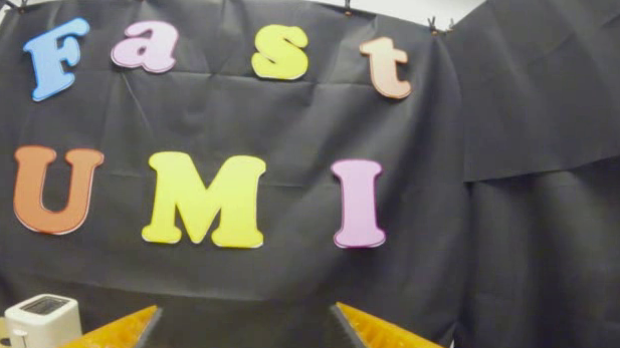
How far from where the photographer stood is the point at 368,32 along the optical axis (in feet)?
3.859

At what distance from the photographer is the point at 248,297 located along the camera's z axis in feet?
2.807

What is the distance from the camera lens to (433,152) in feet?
3.567

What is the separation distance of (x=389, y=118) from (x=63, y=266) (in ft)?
3.886

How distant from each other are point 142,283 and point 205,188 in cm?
37.4

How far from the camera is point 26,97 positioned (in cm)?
74.7

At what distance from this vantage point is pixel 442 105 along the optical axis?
114.3cm

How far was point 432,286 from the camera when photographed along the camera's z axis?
3.181 ft

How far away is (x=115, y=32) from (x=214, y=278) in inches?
40.98

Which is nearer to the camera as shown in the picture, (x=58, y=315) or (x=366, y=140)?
(x=58, y=315)

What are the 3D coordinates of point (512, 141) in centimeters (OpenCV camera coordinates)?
(64.9, -11.8, 86.5)

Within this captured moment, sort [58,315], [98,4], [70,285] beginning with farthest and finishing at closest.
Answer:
[98,4] > [70,285] > [58,315]

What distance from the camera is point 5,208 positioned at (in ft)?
2.162

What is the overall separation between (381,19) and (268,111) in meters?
0.727

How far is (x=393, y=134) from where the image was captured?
105.5cm

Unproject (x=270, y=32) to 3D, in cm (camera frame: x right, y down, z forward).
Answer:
(-11.7, -58.2, 106.6)

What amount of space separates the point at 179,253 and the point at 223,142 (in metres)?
0.393

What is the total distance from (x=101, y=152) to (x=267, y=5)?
2.855 feet

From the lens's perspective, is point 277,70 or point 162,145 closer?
point 162,145

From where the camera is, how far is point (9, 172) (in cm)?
68.6

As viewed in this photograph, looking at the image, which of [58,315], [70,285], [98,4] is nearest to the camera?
[58,315]

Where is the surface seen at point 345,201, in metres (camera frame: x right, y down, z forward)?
(0.108, 0.091, 0.968)

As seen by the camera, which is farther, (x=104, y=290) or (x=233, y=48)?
(x=233, y=48)
